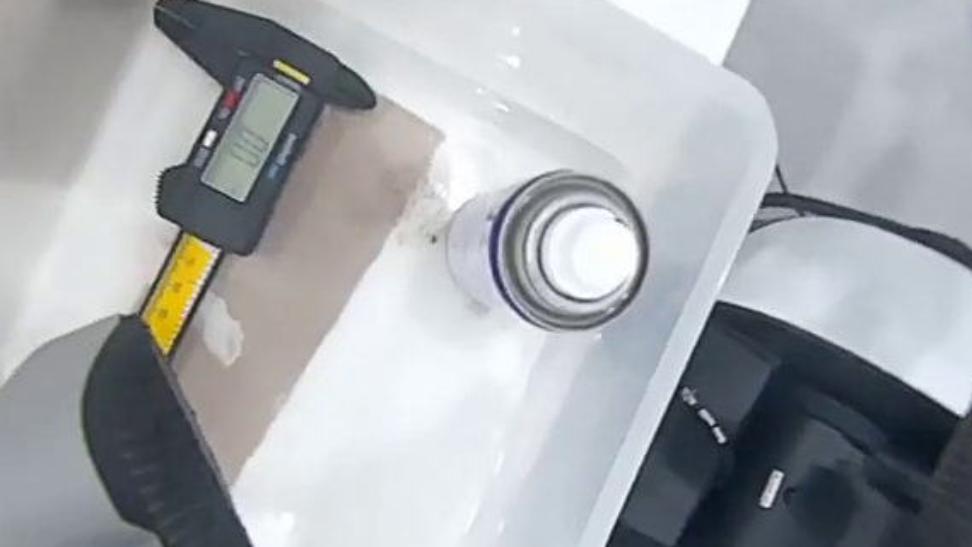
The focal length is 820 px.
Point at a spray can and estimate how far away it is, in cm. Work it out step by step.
Pixel: (554, 248)
Edges: (546, 173), (546, 329)
Apparent size = 329 − 173 = 156 px
Physical size ≈ 4.1 cm
Depth = focal length × physical size ÷ apparent size = 820 × 4.1 ÷ 156 = 21.6 cm
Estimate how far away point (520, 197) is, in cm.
21.8
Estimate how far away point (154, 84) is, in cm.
27.0
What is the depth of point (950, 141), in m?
1.18
